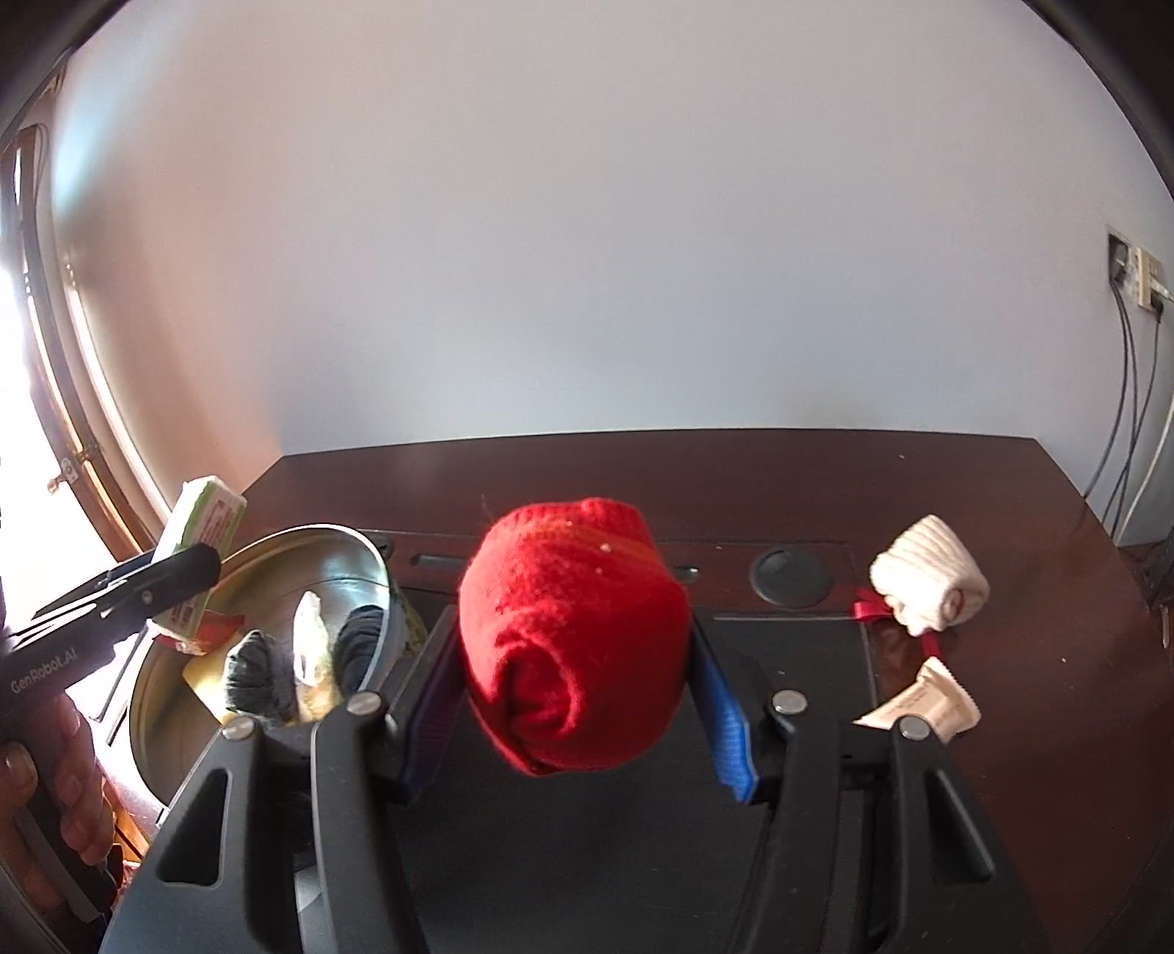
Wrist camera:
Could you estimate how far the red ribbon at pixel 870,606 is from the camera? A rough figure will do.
24cm
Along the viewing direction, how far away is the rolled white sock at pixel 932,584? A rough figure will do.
19cm
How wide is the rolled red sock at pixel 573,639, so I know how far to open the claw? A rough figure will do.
5cm
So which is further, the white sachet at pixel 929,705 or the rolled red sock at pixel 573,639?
the white sachet
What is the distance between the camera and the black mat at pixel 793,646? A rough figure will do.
24cm
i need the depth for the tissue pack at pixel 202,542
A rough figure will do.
13cm
